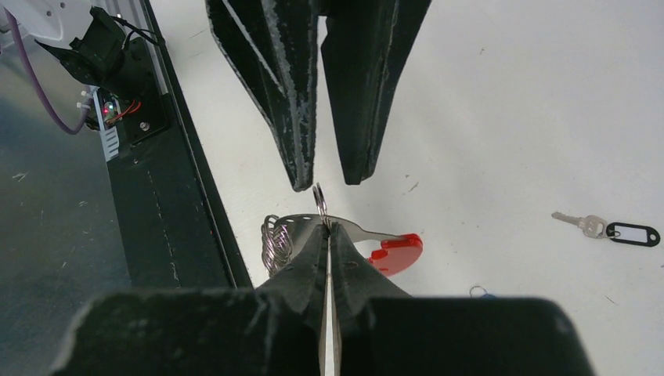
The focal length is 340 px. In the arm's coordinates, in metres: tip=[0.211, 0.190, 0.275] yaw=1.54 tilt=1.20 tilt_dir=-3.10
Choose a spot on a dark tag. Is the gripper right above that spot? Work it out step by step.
Dark tag: at (618, 230)
Spot straight below the gripper: (375, 274)
Error right in the picture ≈ 0.264 m
Error up in the picture ≈ 0.041 m
Picture right, in the arm's axes = (cos(yaw), sin(yaw)) = (cos(1.54), sin(1.54)) = (0.031, 1.000)
Picture up, in the arm's axes = (-sin(yaw), cos(yaw)) = (-1.000, 0.031)
Move = error right × picture right + error up × picture up = 0.264 × (0.031, 1.000) + 0.041 × (-1.000, 0.031) = (-0.033, 0.265) m
Target = tip + move = (0.211, 0.190) + (-0.033, 0.265) = (0.178, 0.455) m
Length of the move = √((-0.033)² + 0.265²) = 0.267 m
Lined up (within 0.02 m)? 0.267 ≥ 0.02, so no
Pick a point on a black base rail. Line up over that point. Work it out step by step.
Black base rail: at (156, 196)
Spot straight below the gripper: (375, 274)
Error right in the picture ≈ -0.308 m
Error up in the picture ≈ 0.113 m
Picture right, in the arm's axes = (cos(yaw), sin(yaw)) = (cos(1.54), sin(1.54)) = (0.031, 1.000)
Picture up, in the arm's axes = (-sin(yaw), cos(yaw)) = (-1.000, 0.031)
Move = error right × picture right + error up × picture up = -0.308 × (0.031, 1.000) + 0.113 × (-1.000, 0.031) = (-0.123, -0.304) m
Target = tip + move = (0.211, 0.190) + (-0.123, -0.304) = (0.088, -0.114) m
Length of the move = √((-0.123)² + (-0.304)²) = 0.328 m
Already lined up (within 0.02 m)? 0.328 ≥ 0.02, so no
